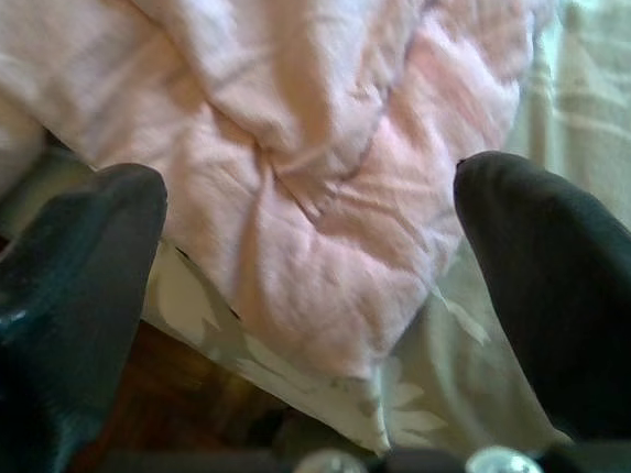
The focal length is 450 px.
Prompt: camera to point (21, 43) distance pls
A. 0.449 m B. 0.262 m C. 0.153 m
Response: C

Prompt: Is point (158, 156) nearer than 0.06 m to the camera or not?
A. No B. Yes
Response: A

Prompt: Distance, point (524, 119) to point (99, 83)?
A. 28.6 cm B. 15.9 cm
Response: B

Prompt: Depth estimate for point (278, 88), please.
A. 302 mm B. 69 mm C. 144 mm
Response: C

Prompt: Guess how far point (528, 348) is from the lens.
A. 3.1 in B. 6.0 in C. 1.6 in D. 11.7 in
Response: A

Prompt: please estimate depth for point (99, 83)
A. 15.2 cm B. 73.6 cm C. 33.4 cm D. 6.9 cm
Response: A

